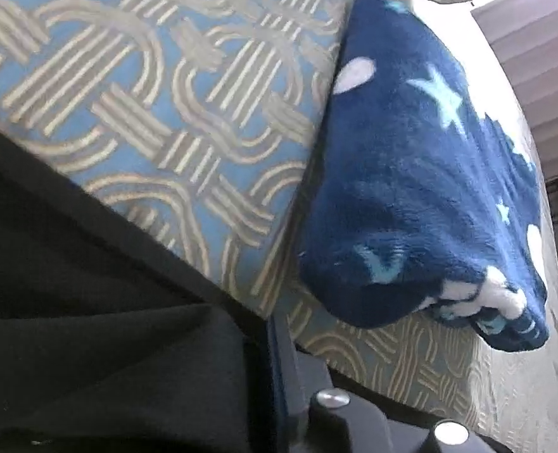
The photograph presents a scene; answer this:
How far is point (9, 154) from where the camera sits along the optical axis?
9.7 centimetres

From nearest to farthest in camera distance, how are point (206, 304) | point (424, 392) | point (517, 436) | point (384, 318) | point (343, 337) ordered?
point (206, 304) → point (384, 318) → point (343, 337) → point (424, 392) → point (517, 436)

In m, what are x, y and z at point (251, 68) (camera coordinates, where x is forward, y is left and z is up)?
(0.194, 0.013, 0.083)

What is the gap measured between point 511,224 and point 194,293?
0.235m

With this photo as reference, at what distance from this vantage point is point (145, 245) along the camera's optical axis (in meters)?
0.123

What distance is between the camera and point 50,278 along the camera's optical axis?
99mm

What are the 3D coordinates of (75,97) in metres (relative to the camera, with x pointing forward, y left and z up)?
(0.129, 0.076, 0.050)

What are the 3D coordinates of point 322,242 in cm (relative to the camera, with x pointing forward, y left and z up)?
(15.0, -1.7, -0.6)

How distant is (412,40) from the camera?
237 millimetres

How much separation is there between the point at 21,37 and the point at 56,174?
2.62 inches

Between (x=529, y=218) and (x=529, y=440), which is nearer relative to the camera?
(x=529, y=218)

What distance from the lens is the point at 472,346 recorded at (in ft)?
1.031

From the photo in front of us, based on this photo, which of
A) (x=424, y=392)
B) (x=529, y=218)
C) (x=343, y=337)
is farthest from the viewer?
(x=529, y=218)

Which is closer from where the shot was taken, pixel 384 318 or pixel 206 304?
pixel 206 304

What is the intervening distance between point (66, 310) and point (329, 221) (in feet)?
0.328

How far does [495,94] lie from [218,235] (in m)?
0.865

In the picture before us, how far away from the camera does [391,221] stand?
0.146 metres

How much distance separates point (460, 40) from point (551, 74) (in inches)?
67.22

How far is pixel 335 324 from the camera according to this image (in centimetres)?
19.2

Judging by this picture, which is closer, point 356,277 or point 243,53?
point 356,277

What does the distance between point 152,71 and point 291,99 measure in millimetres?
80

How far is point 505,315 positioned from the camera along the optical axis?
0.622ft

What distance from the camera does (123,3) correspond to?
152mm
